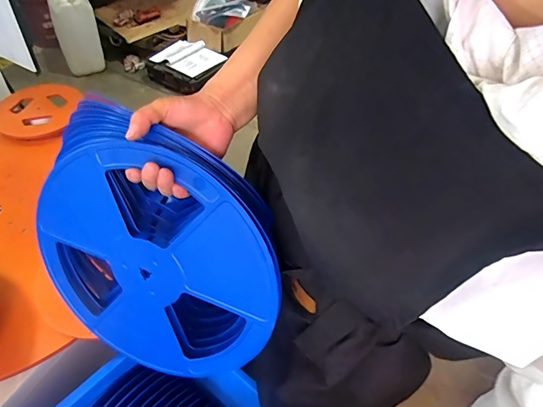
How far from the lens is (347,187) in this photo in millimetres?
253

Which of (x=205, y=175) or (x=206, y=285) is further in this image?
(x=206, y=285)

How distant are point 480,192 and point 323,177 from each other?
0.314 ft

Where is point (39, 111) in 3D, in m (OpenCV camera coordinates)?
(-0.721, -0.288, 1.098)

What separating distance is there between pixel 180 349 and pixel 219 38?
1.999 metres

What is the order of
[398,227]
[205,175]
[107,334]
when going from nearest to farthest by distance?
[398,227], [205,175], [107,334]

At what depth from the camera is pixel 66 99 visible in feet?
3.752

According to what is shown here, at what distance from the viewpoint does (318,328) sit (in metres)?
0.433

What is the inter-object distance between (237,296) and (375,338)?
154 mm

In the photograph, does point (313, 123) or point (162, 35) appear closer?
point (313, 123)

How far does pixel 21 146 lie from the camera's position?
1.011m

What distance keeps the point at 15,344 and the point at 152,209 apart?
0.464m

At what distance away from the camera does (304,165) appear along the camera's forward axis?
0.290 meters

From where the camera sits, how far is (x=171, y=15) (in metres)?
2.325

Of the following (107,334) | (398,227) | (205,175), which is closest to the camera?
(398,227)

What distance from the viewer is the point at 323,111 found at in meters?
0.264

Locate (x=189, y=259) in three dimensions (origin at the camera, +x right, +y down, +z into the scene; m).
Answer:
(-0.094, 0.063, 0.423)

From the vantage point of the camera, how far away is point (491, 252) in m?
0.198

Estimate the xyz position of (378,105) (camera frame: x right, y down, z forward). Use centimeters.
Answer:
(5.9, -5.6, 23.1)

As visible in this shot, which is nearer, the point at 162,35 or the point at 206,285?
the point at 206,285

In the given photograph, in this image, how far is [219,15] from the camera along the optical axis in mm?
2228

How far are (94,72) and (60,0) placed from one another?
16.18 inches
